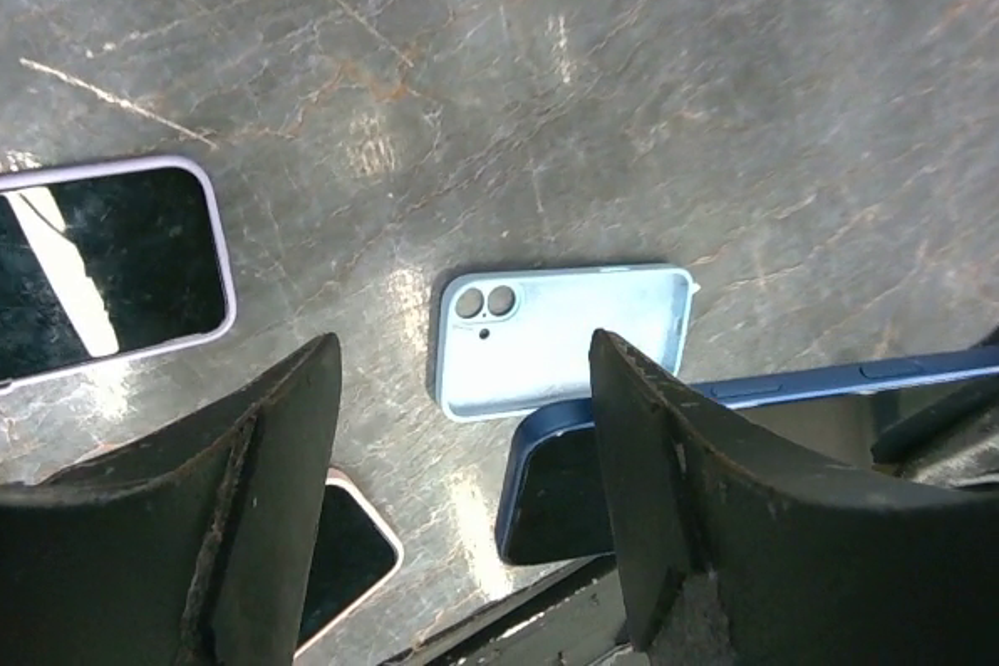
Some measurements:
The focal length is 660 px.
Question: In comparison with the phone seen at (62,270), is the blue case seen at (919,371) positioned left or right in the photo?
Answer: Right.

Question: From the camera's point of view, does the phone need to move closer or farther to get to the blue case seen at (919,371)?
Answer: Closer.

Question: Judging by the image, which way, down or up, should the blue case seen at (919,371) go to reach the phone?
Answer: Up.

